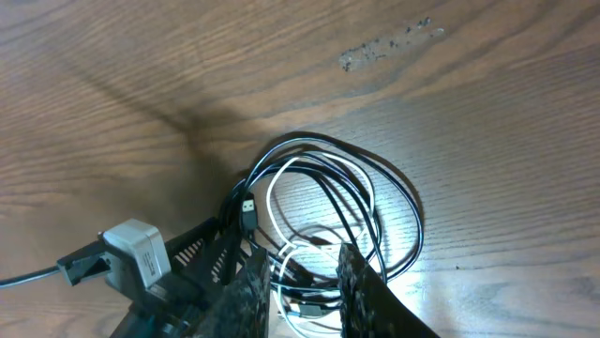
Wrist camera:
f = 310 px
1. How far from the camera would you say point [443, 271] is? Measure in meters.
approximately 0.284 meters
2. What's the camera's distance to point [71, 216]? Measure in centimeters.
approximately 41.8 centimeters
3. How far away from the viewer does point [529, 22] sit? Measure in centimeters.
approximately 21.4 centimeters
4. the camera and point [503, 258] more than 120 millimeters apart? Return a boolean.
true
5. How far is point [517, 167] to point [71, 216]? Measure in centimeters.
approximately 52.4 centimeters
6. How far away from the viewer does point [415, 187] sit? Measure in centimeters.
approximately 27.0 centimeters
